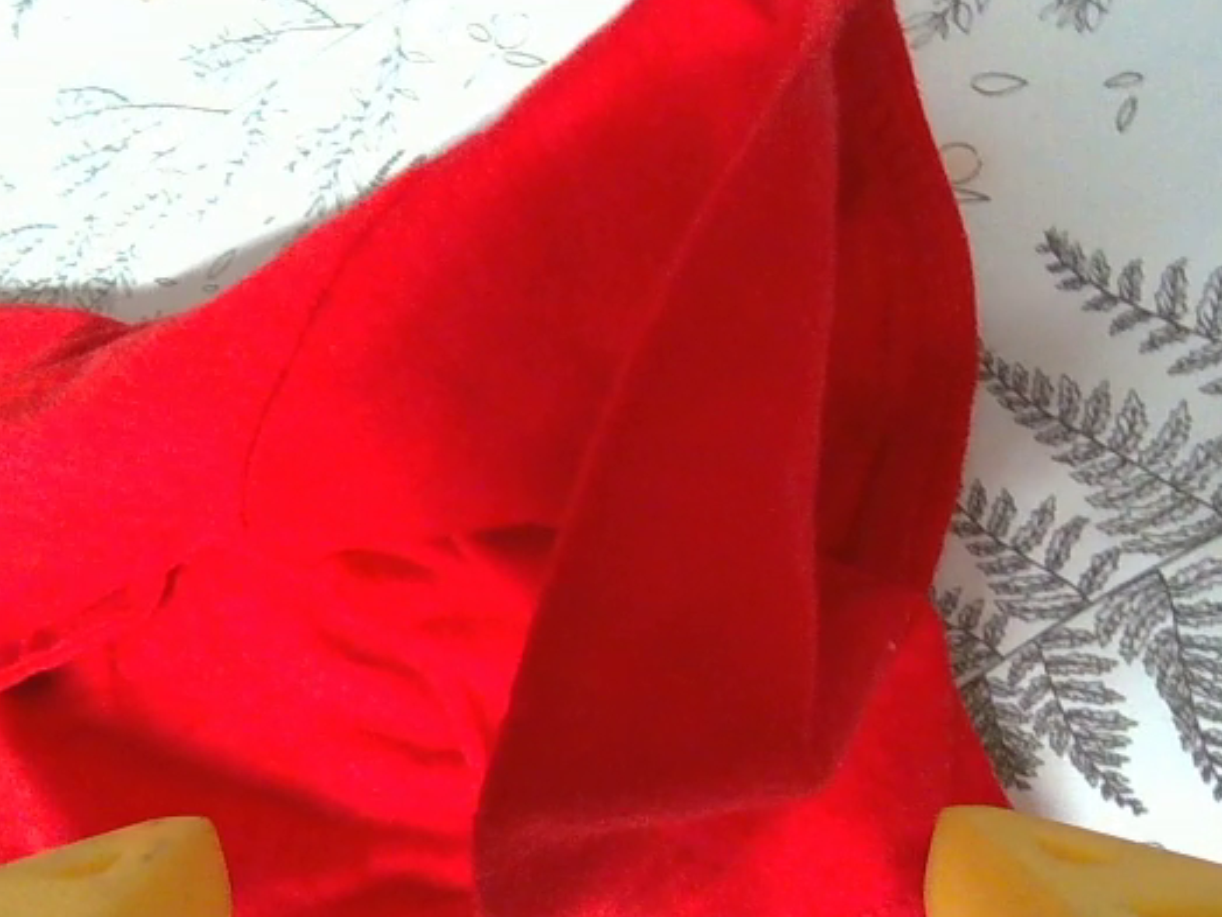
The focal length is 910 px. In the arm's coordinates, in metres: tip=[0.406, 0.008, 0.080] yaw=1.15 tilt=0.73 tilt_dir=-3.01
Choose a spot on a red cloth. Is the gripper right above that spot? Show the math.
Red cloth: pixel (479, 561)
Where the gripper would land: (696, 798)
Error right in the image ≈ -0.043 m
Error up in the image ≈ 0.038 m
Image right, in the arm's axes = (cos(yaw), sin(yaw)) = (cos(1.15), sin(1.15)) = (0.408, 0.913)
Image up, in the arm's axes = (-sin(yaw), cos(yaw)) = (-0.913, 0.408)
Move = error right × image right + error up × image up = -0.043 × (0.408, 0.913) + 0.038 × (-0.913, 0.408) = (-0.052, -0.024) m
Goal = tip + move = (0.406, 0.008) + (-0.052, -0.024) = (0.354, -0.016) m
Distance to move = √((-0.052)² + (-0.024)²) = 0.057 m
Lined up (within 0.02 m)? 0.057 ≥ 0.02, so no
